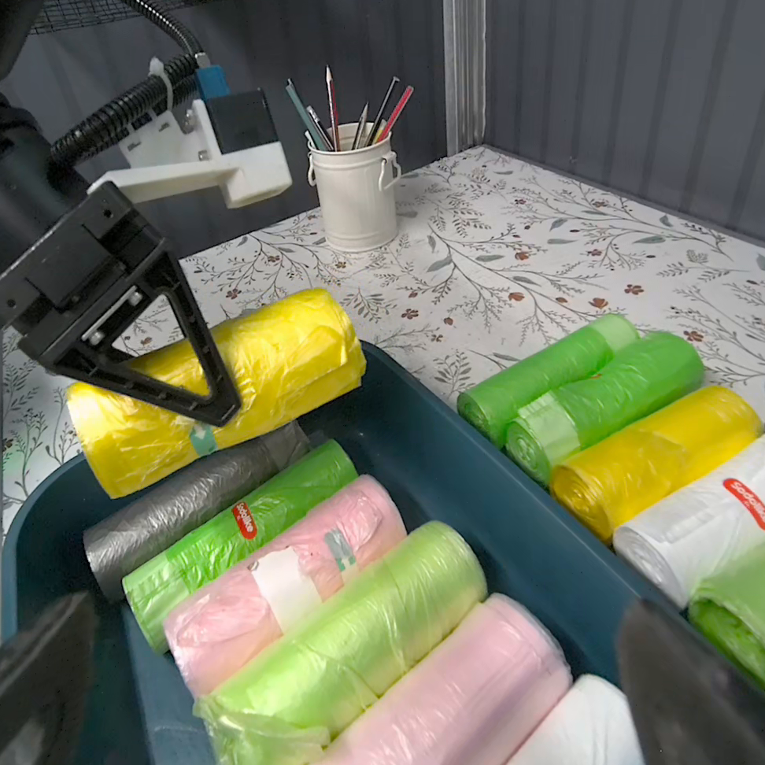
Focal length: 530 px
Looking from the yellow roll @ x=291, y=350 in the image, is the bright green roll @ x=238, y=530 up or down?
down
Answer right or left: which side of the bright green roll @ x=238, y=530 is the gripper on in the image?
right
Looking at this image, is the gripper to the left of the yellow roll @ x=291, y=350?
no
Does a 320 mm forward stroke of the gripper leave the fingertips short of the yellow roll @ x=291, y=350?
no
